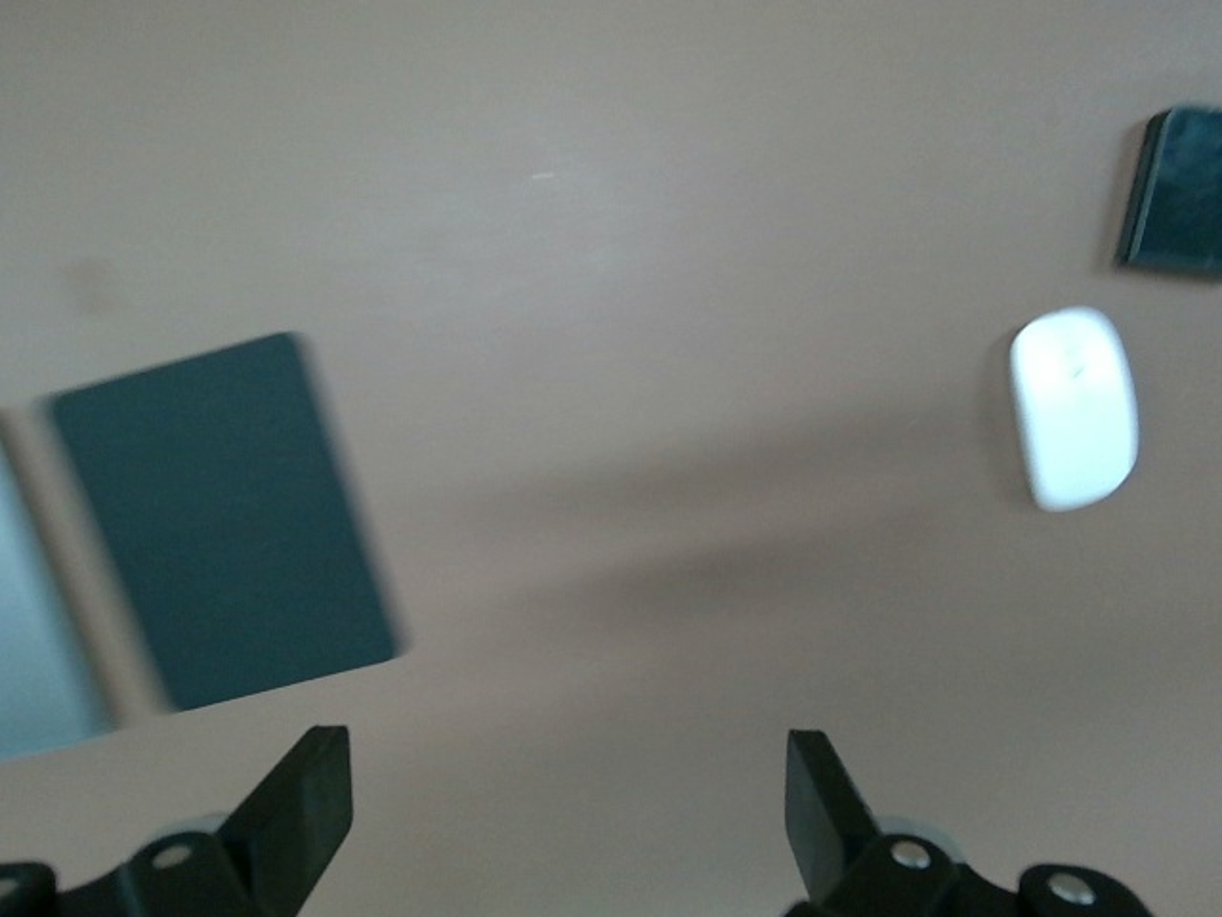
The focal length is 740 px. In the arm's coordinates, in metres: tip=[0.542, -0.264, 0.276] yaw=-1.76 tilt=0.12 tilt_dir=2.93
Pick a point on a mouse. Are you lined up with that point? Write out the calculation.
Mouse: at (1075, 402)
Spot straight below the gripper: (600, 473)
Error right in the picture ≈ 0.270 m
Error up in the picture ≈ 0.040 m
Picture right, in the arm's axes = (cos(yaw), sin(yaw)) = (cos(-1.76), sin(-1.76)) = (-0.188, -0.982)
Picture up, in the arm's axes = (-sin(yaw), cos(yaw)) = (0.982, -0.188)
Move = error right × picture right + error up × picture up = 0.270 × (-0.188, -0.982) + 0.040 × (0.982, -0.188) = (-0.011, -0.273) m
Goal = tip + move = (0.542, -0.264) + (-0.011, -0.273) = (0.531, -0.537) m
Distance to move = √((-0.011)² + (-0.273)²) = 0.273 m
Lined up (within 0.02 m)? 0.273 ≥ 0.02, so no
